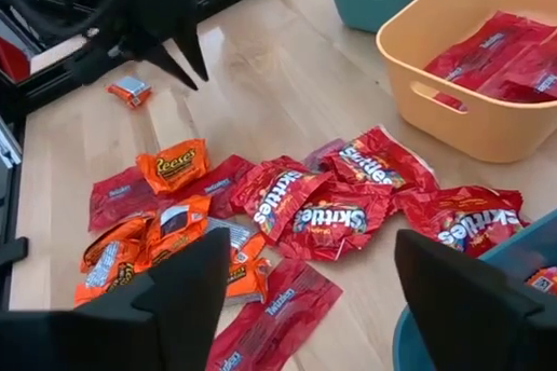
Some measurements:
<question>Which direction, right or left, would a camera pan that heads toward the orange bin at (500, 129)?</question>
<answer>Right</answer>
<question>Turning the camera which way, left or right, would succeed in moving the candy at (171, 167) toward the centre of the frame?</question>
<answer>Left</answer>
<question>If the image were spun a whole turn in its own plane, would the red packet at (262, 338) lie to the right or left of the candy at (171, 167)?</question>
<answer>Right</answer>
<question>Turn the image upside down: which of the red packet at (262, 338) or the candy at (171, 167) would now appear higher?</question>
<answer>The red packet</answer>
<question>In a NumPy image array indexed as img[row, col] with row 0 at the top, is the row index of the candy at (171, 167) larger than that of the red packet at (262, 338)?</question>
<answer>No</answer>
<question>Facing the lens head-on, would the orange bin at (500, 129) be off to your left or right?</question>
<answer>Left</answer>
